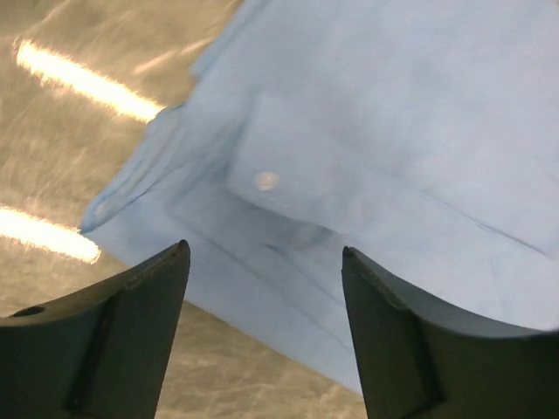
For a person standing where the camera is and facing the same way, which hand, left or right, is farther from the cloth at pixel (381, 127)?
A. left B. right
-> A.
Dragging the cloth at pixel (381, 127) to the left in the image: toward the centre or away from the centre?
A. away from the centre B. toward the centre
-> B.
